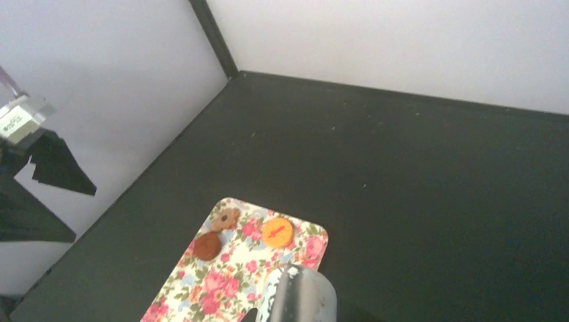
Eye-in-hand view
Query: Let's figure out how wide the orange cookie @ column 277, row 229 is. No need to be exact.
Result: Approximately 49 mm.
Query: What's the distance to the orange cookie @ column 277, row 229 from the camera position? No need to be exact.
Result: Approximately 446 mm.
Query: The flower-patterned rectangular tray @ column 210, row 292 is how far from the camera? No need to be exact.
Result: Approximately 428 mm.
